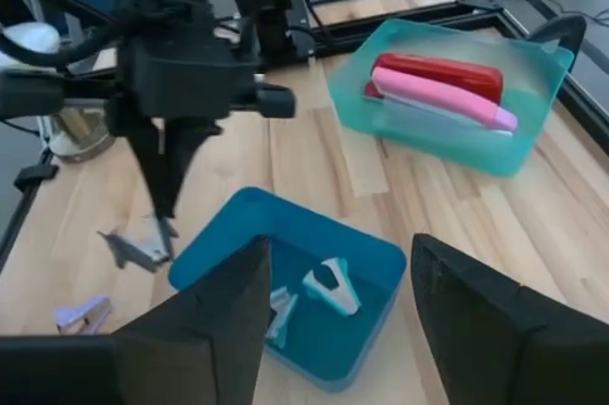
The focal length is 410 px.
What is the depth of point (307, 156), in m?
0.531
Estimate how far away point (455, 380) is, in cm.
8.1
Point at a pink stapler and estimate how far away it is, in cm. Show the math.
Location: (433, 97)
Endpoints: (372, 79), (516, 120)
Apparent size = sqrt((516 - 372)**2 + (120 - 79)**2) = 150 px
Physical size ~ 17.0 cm
Depth = focal length * physical size / apparent size = 410 * 17.0 / 150 = 46.5 cm
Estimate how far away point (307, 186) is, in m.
0.496
